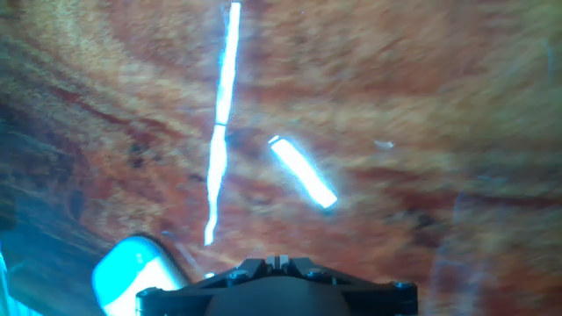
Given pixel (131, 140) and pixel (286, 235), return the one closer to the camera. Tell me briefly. That's pixel (286, 235).
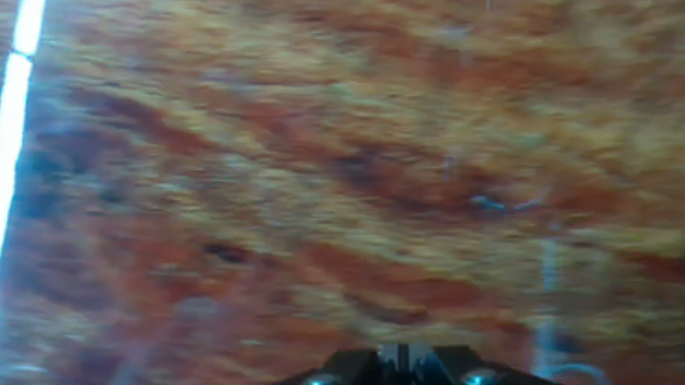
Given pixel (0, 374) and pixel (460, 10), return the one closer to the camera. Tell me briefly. That's pixel (460, 10).
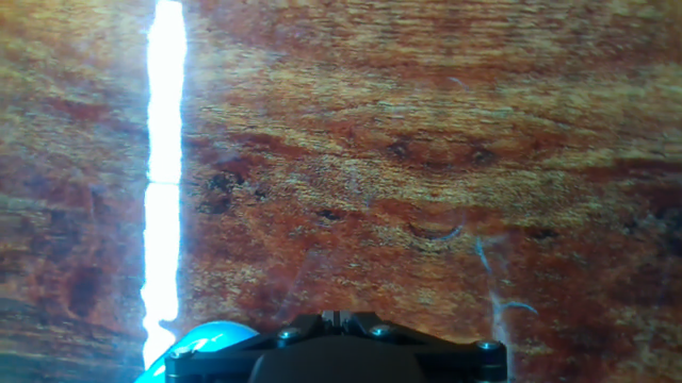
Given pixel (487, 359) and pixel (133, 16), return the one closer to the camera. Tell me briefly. That's pixel (487, 359).
